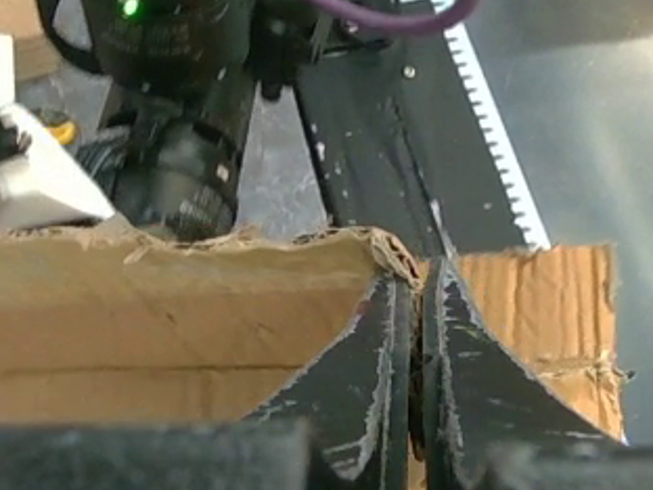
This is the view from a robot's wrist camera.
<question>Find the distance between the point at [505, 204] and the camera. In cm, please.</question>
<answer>52.9</answer>
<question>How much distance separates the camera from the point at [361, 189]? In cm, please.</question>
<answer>53.1</answer>
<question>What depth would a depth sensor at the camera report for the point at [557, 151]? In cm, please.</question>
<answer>54.7</answer>
